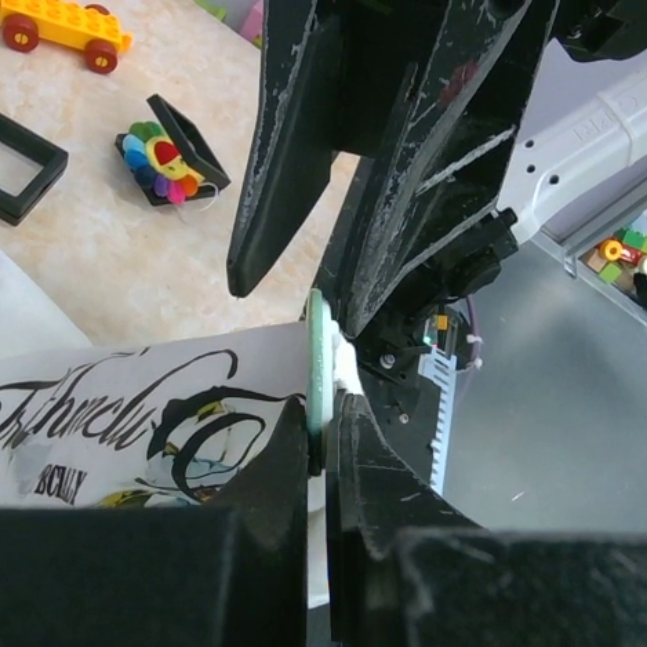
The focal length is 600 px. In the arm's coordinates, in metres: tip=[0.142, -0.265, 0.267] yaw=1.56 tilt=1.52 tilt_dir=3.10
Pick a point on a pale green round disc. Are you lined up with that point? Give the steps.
Pale green round disc: at (320, 345)
Spot straight below the gripper: (329, 408)
Offset right in the picture ≈ -0.016 m
Offset up in the picture ≈ -0.002 m
Picture right, in the arm's axes = (cos(yaw), sin(yaw)) = (cos(1.56), sin(1.56)) = (0.011, 1.000)
Picture up, in the arm's axes = (-sin(yaw), cos(yaw)) = (-1.000, 0.011)
Move = offset right × picture right + offset up × picture up = -0.016 × (0.011, 1.000) + (-0.002) × (-1.000, 0.011) = (0.002, -0.016) m
Target = tip + move = (0.142, -0.265) + (0.002, -0.016) = (0.144, -0.281) m
Length of the move = √(0.002² + (-0.016)²) = 0.016 m
Lined up (within 0.02 m)? 0.016 < 0.02, so yes
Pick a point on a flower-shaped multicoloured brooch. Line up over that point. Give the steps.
Flower-shaped multicoloured brooch: at (160, 149)
Spot straight below the gripper: (329, 408)
Offset right in the picture ≈ -0.039 m
Offset up in the picture ≈ 0.331 m
Picture right, in the arm's axes = (cos(yaw), sin(yaw)) = (cos(1.56), sin(1.56)) = (0.011, 1.000)
Picture up, in the arm's axes = (-sin(yaw), cos(yaw)) = (-1.000, 0.011)
Move = offset right × picture right + offset up × picture up = -0.039 × (0.011, 1.000) + 0.331 × (-1.000, 0.011) = (-0.331, -0.035) m
Target = tip + move = (0.142, -0.265) + (-0.331, -0.035) = (-0.189, -0.300) m
Length of the move = √((-0.331)² + (-0.035)²) = 0.333 m
Lined up already (within 0.02 m)? 0.333 ≥ 0.02, so no
